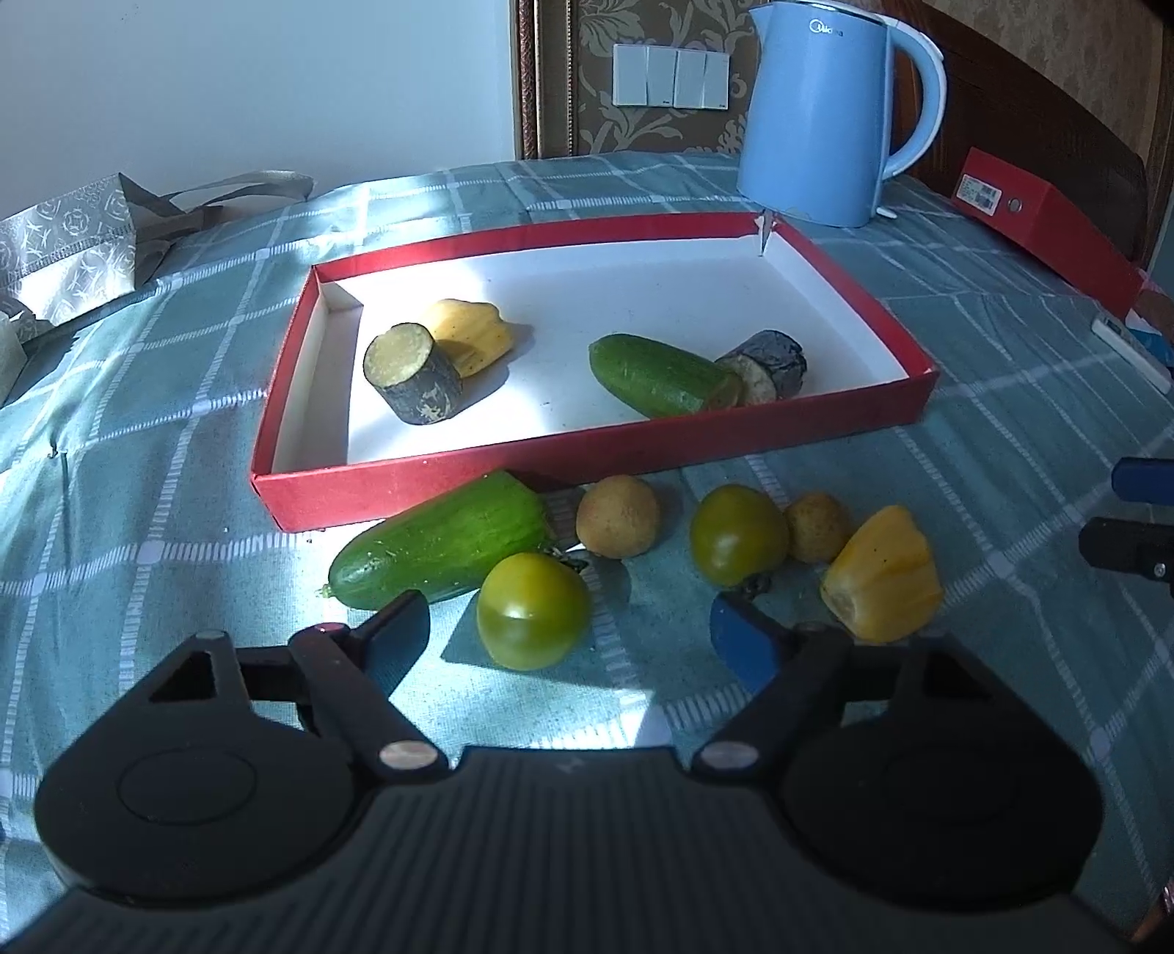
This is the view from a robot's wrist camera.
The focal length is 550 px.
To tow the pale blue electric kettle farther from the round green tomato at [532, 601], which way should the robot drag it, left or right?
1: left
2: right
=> 2: right
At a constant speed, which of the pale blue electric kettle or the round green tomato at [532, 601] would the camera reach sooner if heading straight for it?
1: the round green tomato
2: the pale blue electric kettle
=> 1: the round green tomato
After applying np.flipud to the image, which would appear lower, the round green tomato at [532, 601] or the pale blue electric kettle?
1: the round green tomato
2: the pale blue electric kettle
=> 2: the pale blue electric kettle
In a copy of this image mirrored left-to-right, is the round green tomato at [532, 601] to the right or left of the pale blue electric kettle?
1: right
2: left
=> 1: right
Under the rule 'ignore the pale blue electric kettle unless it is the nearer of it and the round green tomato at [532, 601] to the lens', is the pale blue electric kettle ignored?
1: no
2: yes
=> 2: yes
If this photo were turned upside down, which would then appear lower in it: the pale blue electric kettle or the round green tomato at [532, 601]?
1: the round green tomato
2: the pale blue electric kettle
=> 2: the pale blue electric kettle
